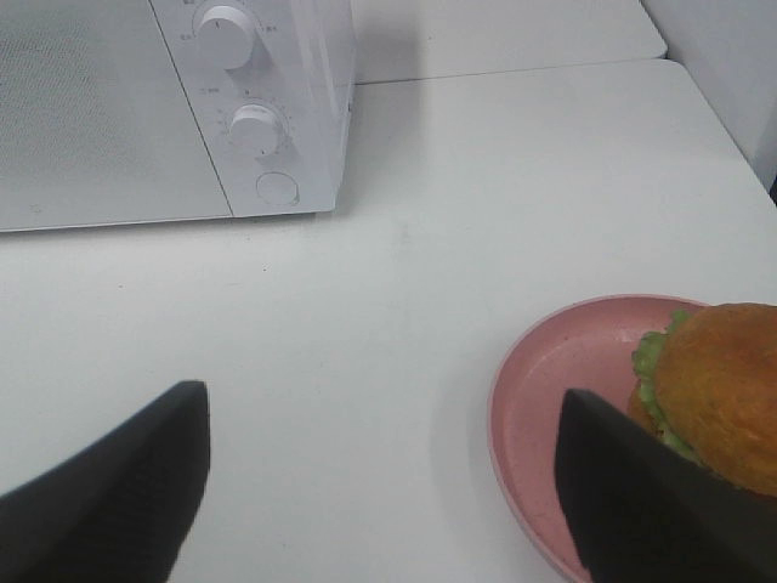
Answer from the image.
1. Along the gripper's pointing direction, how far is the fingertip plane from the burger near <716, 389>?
about 14.1 cm
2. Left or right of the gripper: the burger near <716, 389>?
right
